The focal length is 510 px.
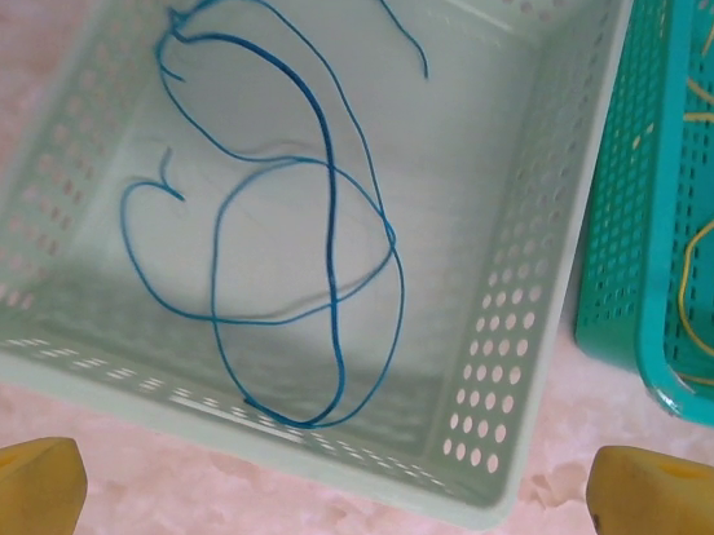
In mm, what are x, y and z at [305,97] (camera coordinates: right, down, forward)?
(-33, -108, 325)

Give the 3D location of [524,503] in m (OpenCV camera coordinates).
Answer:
(0.104, 0.147, 0.316)

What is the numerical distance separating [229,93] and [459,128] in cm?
15.3

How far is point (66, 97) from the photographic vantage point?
0.707 feet

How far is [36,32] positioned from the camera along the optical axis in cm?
29.1

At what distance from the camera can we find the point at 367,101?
33.6 cm

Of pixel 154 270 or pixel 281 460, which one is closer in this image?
pixel 281 460

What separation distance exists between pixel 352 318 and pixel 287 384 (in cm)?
5.5

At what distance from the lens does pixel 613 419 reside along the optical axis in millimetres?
343

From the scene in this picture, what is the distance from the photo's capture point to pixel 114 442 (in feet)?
0.86

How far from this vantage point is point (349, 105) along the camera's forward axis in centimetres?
33.2

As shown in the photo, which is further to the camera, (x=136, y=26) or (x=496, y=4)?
(x=496, y=4)

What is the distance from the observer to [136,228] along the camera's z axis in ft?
0.93

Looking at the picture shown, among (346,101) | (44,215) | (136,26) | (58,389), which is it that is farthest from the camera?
(346,101)

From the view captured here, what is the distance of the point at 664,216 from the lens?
0.825 ft

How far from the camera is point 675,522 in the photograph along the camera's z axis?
74 mm

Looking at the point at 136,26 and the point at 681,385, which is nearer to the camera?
the point at 681,385

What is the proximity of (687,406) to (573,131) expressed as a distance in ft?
0.51

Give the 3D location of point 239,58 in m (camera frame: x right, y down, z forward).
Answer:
(-0.074, -0.131, 0.318)

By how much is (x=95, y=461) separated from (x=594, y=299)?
1.001 feet

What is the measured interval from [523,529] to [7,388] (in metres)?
0.31

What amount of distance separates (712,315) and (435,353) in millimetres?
216

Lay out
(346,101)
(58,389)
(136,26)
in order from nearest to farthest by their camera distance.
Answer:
(58,389) < (136,26) < (346,101)
